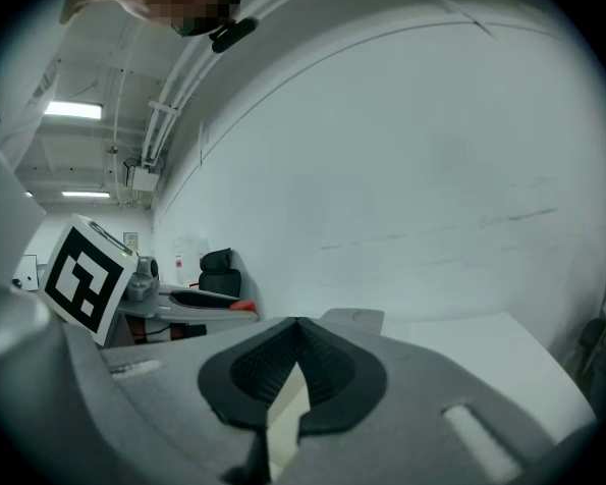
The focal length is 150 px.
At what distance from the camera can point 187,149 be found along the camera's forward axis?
5.302ft

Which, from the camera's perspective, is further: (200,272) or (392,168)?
(200,272)

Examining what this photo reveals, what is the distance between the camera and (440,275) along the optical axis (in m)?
0.417

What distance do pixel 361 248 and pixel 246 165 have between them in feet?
2.824

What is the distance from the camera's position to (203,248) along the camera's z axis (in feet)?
4.026

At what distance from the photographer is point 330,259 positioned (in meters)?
0.642

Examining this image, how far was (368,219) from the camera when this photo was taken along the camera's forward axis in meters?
0.551

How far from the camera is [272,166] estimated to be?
2.597 ft

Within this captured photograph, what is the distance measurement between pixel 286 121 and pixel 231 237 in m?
0.824

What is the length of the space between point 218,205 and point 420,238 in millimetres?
1290

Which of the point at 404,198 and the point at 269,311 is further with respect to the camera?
the point at 269,311

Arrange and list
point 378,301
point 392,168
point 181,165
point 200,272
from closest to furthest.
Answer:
point 392,168
point 378,301
point 200,272
point 181,165

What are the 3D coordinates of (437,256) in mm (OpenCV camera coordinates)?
(451, 48, 423)

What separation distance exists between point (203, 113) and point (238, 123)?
122.9 centimetres

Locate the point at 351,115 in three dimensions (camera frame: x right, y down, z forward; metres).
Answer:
(0.218, -0.555, 0.544)

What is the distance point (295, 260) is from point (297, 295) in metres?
0.180

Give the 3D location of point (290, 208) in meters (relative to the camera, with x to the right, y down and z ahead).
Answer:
(-0.060, -0.167, 0.740)

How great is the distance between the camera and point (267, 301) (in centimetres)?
86.1

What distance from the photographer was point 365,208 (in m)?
0.555

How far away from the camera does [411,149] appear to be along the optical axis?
44.1 cm

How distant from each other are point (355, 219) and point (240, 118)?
117.4 cm

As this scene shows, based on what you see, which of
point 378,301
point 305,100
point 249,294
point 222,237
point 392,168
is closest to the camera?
point 392,168
